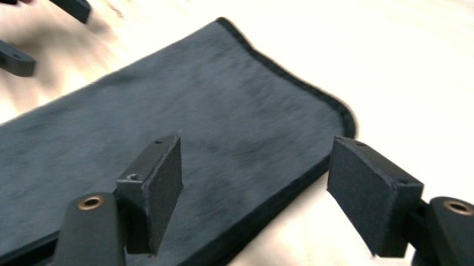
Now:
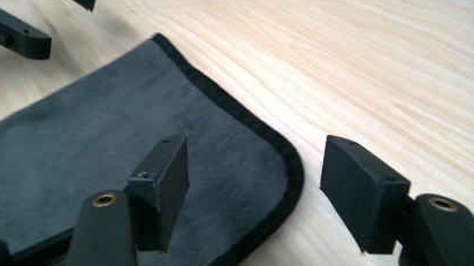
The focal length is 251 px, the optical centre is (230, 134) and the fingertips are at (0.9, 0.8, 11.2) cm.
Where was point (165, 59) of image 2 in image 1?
[229, 38]
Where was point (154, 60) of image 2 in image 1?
[220, 38]
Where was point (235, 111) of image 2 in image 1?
[293, 79]
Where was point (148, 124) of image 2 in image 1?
[220, 88]
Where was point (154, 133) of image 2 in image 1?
[226, 95]
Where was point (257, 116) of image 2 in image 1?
[311, 84]
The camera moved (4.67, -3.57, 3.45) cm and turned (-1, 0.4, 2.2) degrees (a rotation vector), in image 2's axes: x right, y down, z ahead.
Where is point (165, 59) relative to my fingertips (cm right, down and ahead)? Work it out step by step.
Match in image 1: (229, 38)
Lens distortion: small
Corrected for the turn = (229, 38) rotated by (1, -0.4, -2.2) degrees = (223, 33)
Parallax in x = 223 - 165 = 58 px
Pixels from centre = 223 - 230 = -7 px
Depth = (focal length * move right - pixels from centre * move ahead) / parallax = (251 * 4.67 - (-7) * 3.45) / 58 = (1172.17 - (-24.15)) / 58 = 1196.32 / 58 = 20.6 cm
Right of the camera = (x - centre x) * depth / focal length = (165 - 230) * 20.6 / 251 = -5.3 cm
Down from the camera = (y - centre y) * depth / focal length = (59 - 134) * 20.6 / 251 = -6.2 cm
Offset = (right, down, depth) - fingertips = (-5.3, -6.2, 20.6) - (0.9, 0.8, 11.2) = (-6.2, -7.0, 9.4) cm
Would closing now pinch that exact spot? no
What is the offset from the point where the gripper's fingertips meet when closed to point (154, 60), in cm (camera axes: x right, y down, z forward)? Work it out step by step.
Match in image 1: (220, 38)
Lens distortion: small
Corrected for the turn = (220, 38) rotated by (1, -0.4, -2.2) degrees = (214, 33)
Parallax in x = 214 - 154 = 60 px
Pixels from centre = 214 - 230 = -16 px
Depth = (focal length * move right - pixels from centre * move ahead) / parallax = (251 * 4.67 - (-16) * 3.45) / 60 = (1172.17 - (-55.2)) / 60 = 1227.37 / 60 = 20.5 cm
Right of the camera = (x - centre x) * depth / focal length = (154 - 230) * 20.5 / 251 = -6.2 cm
Down from the camera = (y - centre y) * depth / focal length = (60 - 134) * 20.5 / 251 = -6.0 cm
Offset = (right, down, depth) - fingertips = (-6.2, -6.0, 20.5) - (0.9, 0.8, 11.2) = (-7.1, -6.8, 9.3) cm
Would closing now pinch that exact spot? no
